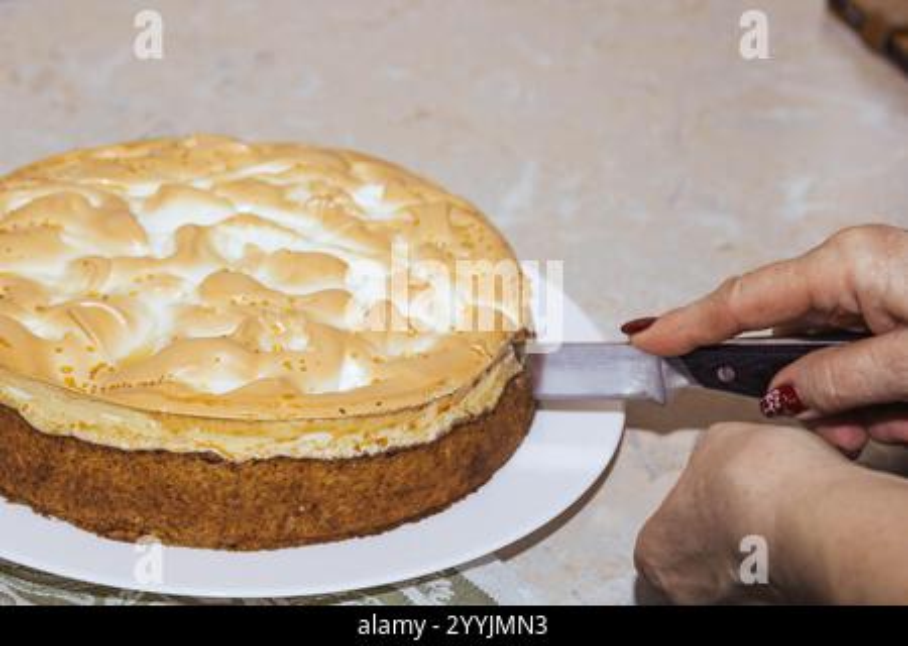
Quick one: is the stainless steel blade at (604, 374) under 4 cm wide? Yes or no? Yes
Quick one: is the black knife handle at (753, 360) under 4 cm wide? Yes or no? Yes
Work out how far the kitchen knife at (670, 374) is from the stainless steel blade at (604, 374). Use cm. ~3.0 cm
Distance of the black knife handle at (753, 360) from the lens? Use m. 0.883 m from the camera.
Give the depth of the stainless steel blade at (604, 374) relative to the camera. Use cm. Close to 90.7 cm.
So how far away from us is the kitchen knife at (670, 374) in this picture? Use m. About 0.905 m.
